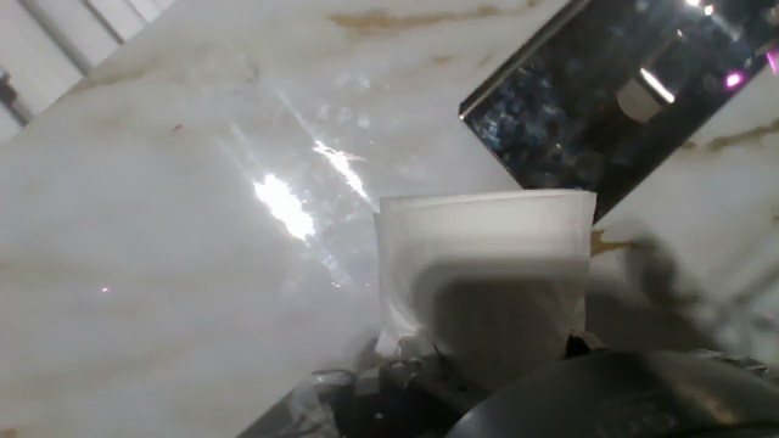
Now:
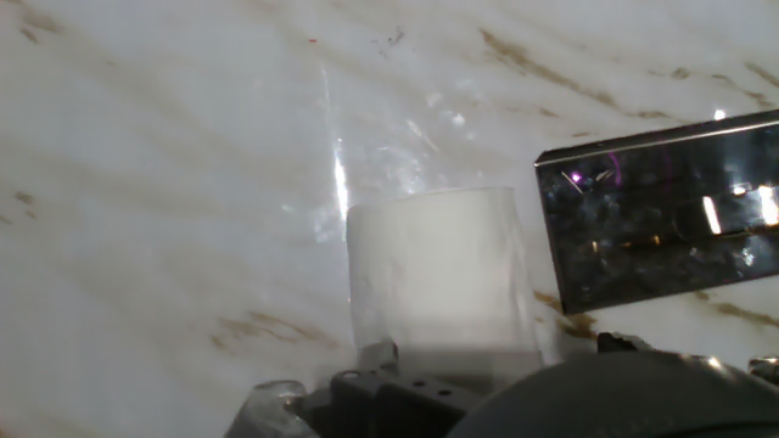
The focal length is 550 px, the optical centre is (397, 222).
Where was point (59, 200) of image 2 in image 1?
[52, 343]
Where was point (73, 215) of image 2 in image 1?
[72, 353]
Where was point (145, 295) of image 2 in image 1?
[171, 405]
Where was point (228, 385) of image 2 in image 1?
out of view
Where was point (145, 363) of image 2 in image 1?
out of view
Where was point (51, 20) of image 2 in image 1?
out of view
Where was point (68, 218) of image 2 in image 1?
[68, 357]
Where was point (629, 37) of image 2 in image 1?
out of view
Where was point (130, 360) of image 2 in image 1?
out of view
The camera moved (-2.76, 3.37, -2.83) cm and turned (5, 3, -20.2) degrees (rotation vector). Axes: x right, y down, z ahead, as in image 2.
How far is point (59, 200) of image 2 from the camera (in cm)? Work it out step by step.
Same point in image 1: (52, 343)
Lens distortion: small
Corrected for the turn = (52, 343) rotated by (-5, -3, 20.2) degrees = (-25, 259)
Disparity in x = -25 - 59 = -84 px
Pixels from centre = -25 - 397 = -422 px
Depth = (focal length × move right - pixels from centre × move ahead) / disparity = (550 × (-2.76) - (-422) × (-2.83)) / (-84) = (-1518 - 1194.26) / (-84) = -2712.26 / (-84) = 32.3 cm
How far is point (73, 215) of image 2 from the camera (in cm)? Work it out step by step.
Same point in image 1: (72, 353)
Lens distortion: small
Corrected for the turn = (72, 353) rotated by (-5, -3, 20.2) degrees = (-9, 276)
Disparity in x = -9 - 73 = -82 px
Pixels from centre = -9 - 397 = -406 px
Depth = (focal length × move right - pixels from centre × move ahead) / disparity = (550 × (-2.76) - (-406) × (-2.83)) / (-82) = (-1518 - 1148.98) / (-82) = -2666.98 / (-82) = 32.5 cm
